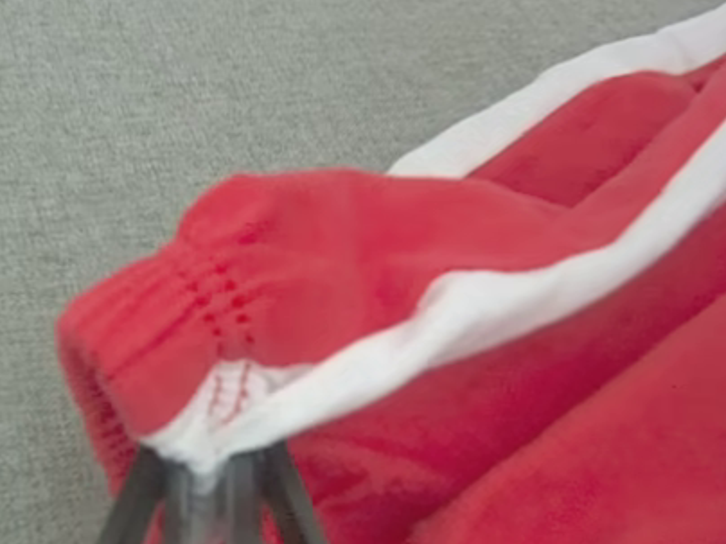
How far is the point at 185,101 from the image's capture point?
19.5 cm

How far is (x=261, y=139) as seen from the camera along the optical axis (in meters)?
0.193

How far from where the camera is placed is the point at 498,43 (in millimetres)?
245

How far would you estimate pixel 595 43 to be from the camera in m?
0.256

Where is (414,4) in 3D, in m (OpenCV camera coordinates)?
(0.012, -0.072, 0.250)

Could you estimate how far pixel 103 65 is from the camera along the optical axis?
0.197 m

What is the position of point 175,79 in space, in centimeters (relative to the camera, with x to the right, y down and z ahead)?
(-4.3, -4.4, 20.0)

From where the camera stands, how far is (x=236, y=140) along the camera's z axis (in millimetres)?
190

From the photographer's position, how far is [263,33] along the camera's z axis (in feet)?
0.727

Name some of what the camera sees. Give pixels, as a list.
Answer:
- elastic (207, 449)

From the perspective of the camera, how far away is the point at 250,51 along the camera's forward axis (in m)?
0.214
